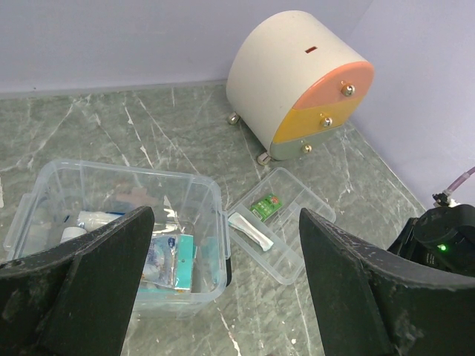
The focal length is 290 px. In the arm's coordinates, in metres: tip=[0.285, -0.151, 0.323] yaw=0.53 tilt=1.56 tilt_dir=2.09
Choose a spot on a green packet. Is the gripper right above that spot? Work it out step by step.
Green packet: pixel (264, 208)
Spot straight below the gripper: (162, 336)
Gap right in the image ≈ 0.144 m
Gap up in the image ≈ 0.217 m
Image right, in the arm's axes = (cos(yaw), sin(yaw)) = (cos(0.53), sin(0.53)) = (0.863, 0.506)
Image up, in the arm's axes = (-sin(yaw), cos(yaw)) = (-0.506, 0.863)
Move = gap right × image right + gap up × image up = 0.144 × (0.863, 0.506) + 0.217 × (-0.506, 0.863) = (0.014, 0.260) m
Target = tip + move = (0.285, -0.151) + (0.014, 0.260) = (0.299, 0.109) m
Distance to move = √(0.014² + 0.260²) = 0.260 m
Lined up (within 0.02 m)? 0.260 ≥ 0.02, so no
